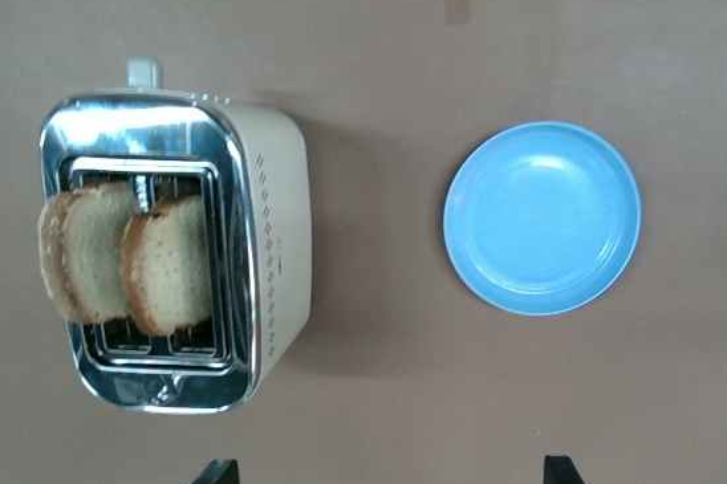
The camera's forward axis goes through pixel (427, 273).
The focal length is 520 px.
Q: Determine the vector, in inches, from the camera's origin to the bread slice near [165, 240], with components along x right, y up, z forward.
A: -7.3, 0.9, 14.3
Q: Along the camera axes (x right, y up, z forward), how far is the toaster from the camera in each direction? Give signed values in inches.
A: -7.0, 3.6, 14.0
